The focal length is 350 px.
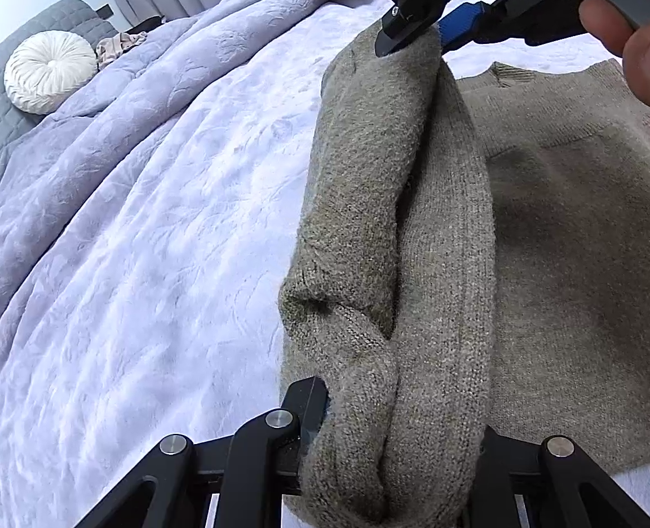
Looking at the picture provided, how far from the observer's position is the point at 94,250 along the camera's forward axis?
327mm

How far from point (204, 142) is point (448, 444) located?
35.1 cm

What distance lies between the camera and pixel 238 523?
0.05 metres

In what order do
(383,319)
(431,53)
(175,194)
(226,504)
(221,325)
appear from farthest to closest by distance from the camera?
(175,194) → (221,325) → (431,53) → (383,319) → (226,504)

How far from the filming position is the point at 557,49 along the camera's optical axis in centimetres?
21.8

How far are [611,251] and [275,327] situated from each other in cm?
18.2

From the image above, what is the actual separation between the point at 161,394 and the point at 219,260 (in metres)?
0.10

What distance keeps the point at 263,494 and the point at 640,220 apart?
0.649ft

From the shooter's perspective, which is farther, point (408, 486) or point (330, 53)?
point (330, 53)

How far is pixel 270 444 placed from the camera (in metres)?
0.07

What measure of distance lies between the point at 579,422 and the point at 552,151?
0.519ft

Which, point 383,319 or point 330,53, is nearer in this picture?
point 383,319

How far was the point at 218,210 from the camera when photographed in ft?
0.89

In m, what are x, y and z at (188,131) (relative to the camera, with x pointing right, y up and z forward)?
(-0.161, 0.151, 0.359)

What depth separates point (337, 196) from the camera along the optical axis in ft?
0.36

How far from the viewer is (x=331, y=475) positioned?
0.07 metres

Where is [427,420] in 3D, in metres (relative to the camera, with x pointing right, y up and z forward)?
(0.022, -0.036, 0.071)

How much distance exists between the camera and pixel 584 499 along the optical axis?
45mm

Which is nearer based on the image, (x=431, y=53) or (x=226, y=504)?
(x=226, y=504)

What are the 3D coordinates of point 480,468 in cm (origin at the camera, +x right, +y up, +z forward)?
(3.1, -4.3, 5.9)

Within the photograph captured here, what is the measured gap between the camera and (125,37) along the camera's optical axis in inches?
37.44

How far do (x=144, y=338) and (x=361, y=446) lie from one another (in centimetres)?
21.4

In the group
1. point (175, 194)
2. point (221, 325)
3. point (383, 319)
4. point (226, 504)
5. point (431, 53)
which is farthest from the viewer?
point (175, 194)
